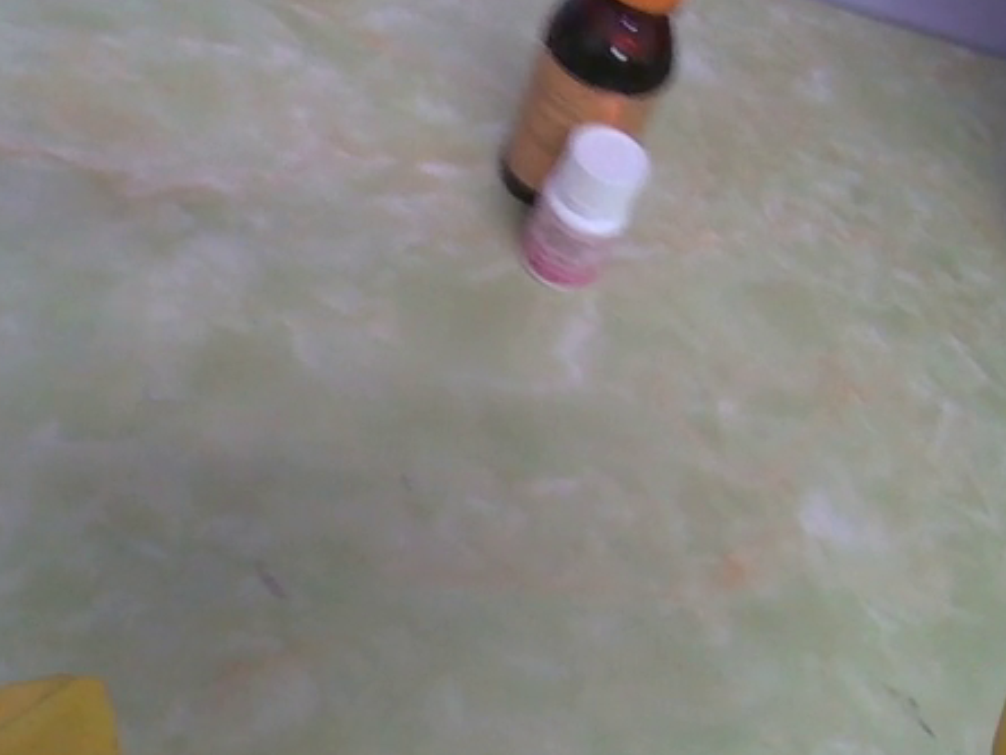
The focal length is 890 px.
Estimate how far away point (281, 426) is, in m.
0.245
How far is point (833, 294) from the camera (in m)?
0.347
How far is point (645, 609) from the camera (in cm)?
25.1
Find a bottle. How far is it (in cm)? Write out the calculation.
Location: (604, 64)
Edges: (545, 31), (660, 89)
Span in the image = √((660 − 545)² + (89 − 31)²) = 129 px
Physical span ≈ 4.0 cm
Distance from the camera = focal length × physical span / span in the image = 890 × 4.0 / 129 = 27.6 cm
